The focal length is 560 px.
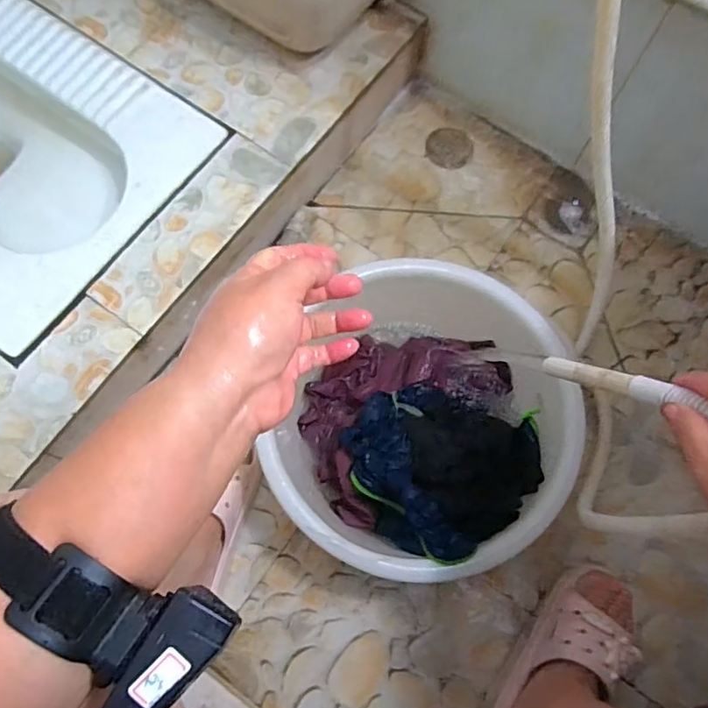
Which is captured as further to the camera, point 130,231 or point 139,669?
point 130,231

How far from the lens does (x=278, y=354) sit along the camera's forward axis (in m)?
0.260

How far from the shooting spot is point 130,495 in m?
0.228

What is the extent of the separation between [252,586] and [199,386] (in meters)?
0.511

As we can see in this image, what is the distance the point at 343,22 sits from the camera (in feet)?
2.455

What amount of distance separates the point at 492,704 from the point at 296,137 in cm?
75.7

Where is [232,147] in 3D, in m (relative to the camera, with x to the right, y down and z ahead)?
(-0.166, -0.278, 0.780)

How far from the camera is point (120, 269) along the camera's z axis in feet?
2.300

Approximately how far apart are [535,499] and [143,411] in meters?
0.498

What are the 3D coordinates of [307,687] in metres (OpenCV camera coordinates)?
(-0.056, 0.399, 0.637)

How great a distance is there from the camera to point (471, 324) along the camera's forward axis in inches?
29.83

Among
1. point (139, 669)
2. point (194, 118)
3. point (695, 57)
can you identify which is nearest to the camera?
point (139, 669)

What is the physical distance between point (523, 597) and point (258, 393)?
1.897 ft

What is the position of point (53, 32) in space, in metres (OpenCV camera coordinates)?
(-0.436, -0.461, 0.832)

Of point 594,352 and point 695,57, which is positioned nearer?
point 695,57

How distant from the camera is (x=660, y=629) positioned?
682 mm

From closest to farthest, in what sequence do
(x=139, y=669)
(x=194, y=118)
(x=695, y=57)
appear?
(x=139, y=669) < (x=695, y=57) < (x=194, y=118)

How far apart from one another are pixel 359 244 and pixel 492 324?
0.242 metres

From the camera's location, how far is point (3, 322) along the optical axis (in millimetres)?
670

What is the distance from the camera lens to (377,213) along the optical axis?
0.876 m

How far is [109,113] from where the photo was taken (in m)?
0.783

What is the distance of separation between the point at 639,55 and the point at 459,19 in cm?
26.0

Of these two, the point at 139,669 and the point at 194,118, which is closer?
the point at 139,669
